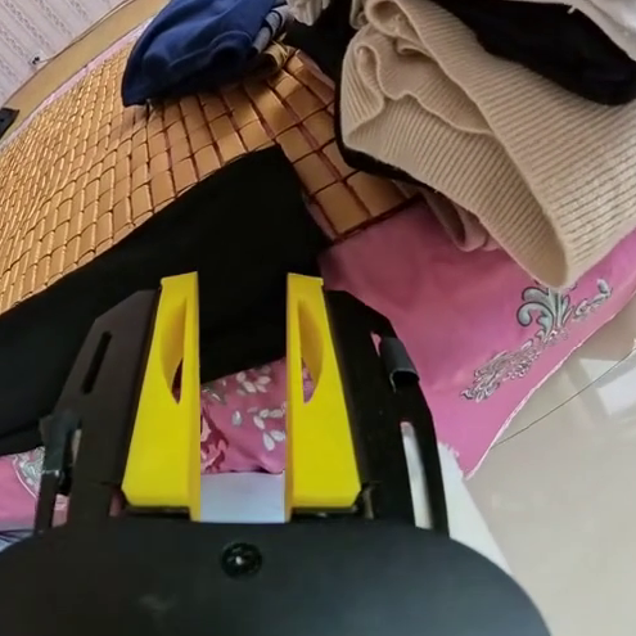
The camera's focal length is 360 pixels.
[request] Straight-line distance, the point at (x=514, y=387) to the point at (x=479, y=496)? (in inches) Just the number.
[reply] 16.4
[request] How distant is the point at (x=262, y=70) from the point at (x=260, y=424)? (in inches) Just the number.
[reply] 14.3
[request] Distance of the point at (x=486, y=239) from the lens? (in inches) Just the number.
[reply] 7.4
